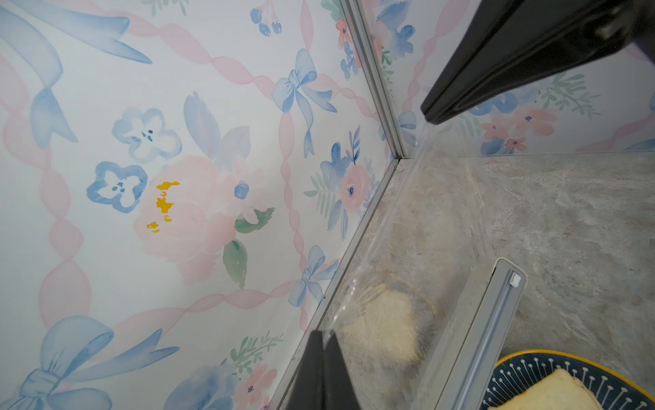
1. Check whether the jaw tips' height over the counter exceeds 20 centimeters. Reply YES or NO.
YES
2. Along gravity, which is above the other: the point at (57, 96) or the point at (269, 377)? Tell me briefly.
It's the point at (57, 96).
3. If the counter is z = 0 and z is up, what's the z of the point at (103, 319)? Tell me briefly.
It's 36.9 centimeters up.
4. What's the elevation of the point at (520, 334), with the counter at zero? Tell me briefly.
Its height is 0.0 centimeters.
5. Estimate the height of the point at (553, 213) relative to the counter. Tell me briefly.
Its height is 0.0 centimeters.
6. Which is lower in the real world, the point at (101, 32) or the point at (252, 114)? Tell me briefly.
It's the point at (252, 114).
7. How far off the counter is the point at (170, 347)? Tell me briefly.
Its height is 26.8 centimeters.
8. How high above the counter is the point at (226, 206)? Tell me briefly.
It's 33.7 centimeters up.
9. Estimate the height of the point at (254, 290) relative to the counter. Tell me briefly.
It's 18.8 centimeters up.
